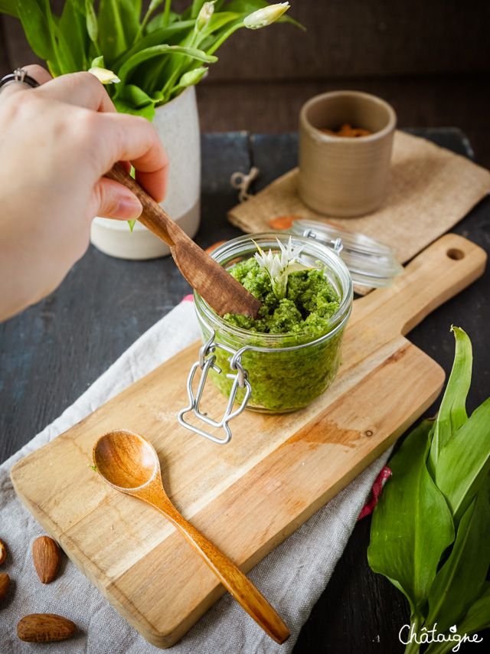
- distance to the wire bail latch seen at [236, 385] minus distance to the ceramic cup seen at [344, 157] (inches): -6.8
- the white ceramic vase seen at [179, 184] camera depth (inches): 25.4
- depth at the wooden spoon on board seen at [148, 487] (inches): 20.4
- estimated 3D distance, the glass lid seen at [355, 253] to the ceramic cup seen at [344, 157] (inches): 3.3
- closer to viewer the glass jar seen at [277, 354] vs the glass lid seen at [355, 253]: glass jar
